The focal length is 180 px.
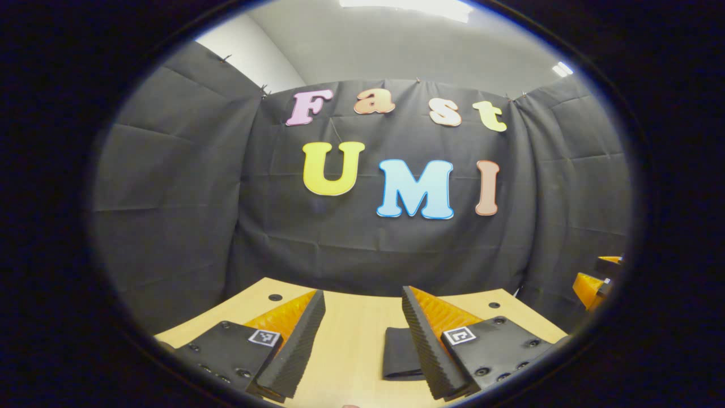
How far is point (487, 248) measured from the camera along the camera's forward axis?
33.13 inches

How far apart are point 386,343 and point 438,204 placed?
0.781 metres

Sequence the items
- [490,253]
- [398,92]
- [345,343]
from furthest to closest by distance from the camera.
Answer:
[398,92] → [490,253] → [345,343]

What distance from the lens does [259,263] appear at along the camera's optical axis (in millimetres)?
1049

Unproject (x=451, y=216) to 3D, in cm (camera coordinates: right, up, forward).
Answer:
(47.2, -5.1, 89.0)

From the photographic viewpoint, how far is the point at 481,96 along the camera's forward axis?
97.6cm

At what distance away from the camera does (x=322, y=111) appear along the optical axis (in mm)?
1111

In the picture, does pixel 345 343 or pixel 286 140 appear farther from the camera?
pixel 286 140

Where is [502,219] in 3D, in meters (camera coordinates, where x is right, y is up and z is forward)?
(0.834, -0.077, 0.853)

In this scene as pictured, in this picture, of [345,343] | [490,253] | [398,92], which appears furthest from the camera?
[398,92]

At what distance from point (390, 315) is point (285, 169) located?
43.12 inches

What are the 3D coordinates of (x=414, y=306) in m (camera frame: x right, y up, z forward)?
(0.041, -0.088, 0.120)

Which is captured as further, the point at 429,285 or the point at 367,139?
the point at 367,139

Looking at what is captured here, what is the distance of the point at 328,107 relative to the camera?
3.642ft

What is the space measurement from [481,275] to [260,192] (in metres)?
1.518

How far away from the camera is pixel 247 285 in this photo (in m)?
1.051

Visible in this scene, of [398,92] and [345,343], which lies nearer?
[345,343]

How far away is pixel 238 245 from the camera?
110.3 centimetres

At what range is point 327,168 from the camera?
103.5cm

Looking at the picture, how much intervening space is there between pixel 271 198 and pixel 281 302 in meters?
0.744

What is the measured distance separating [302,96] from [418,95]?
916 mm

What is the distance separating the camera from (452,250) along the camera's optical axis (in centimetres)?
86.4
